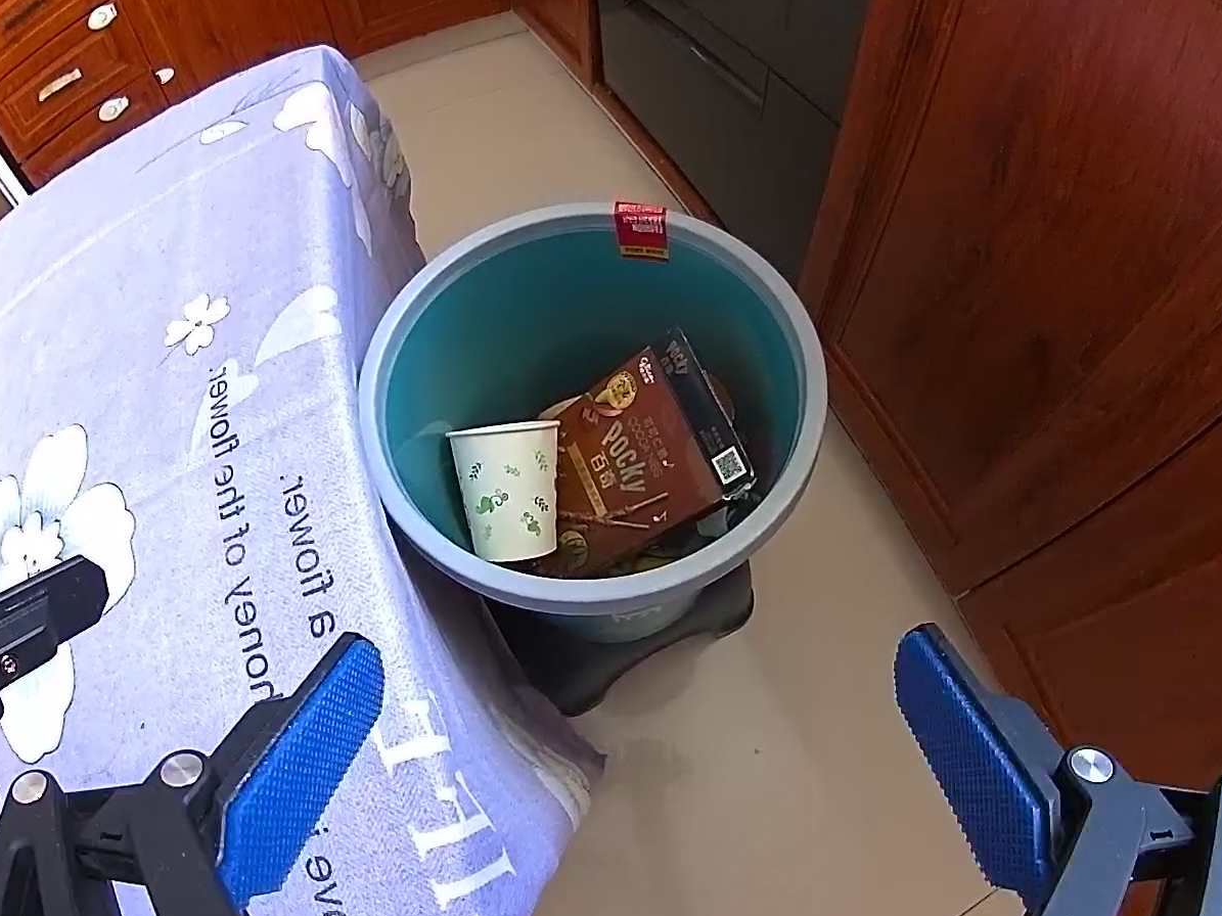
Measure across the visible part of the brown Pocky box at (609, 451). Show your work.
Physical size ≈ 10.1 cm
Opposite edges: (579, 398), (657, 537)
Size in the image = √((657 - 579)² + (537 - 398)²) = 159 px
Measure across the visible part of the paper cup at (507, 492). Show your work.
Physical size ≈ 5.7 cm
Opposite edges: (462, 500), (554, 485)
Size in the image = √((554 - 462)² + (500 - 485)²) = 93 px
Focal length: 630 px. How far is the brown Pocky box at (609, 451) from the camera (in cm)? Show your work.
Depth = focal length × physical size / size in the image = 630 × 10.1 / 159 = 40.0 cm
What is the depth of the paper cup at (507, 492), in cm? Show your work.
Depth = focal length × physical size / size in the image = 630 × 5.7 / 93 = 38.6 cm
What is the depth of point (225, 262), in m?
0.276
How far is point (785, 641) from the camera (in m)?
0.670
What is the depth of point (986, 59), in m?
0.299
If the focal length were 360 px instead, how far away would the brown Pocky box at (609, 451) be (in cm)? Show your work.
Depth = focal length × physical size / size in the image = 360 × 10.1 / 159 = 22.9 cm
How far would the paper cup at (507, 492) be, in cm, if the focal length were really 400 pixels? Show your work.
Depth = focal length × physical size / size in the image = 400 × 5.7 / 93 = 24.5 cm
